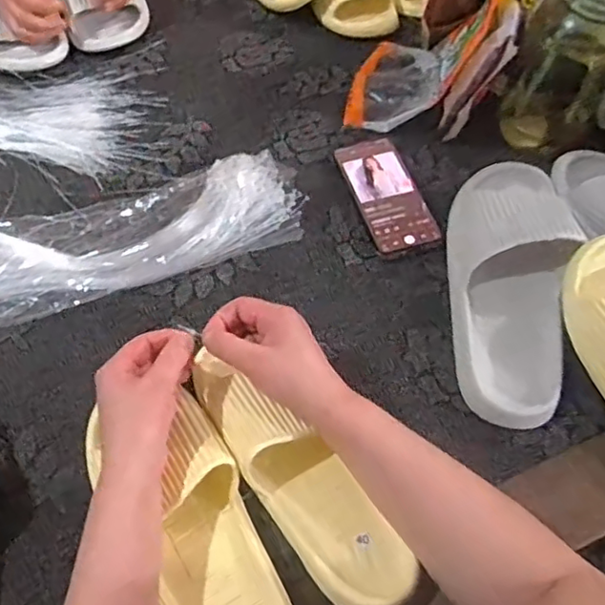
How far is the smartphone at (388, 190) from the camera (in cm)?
69.5
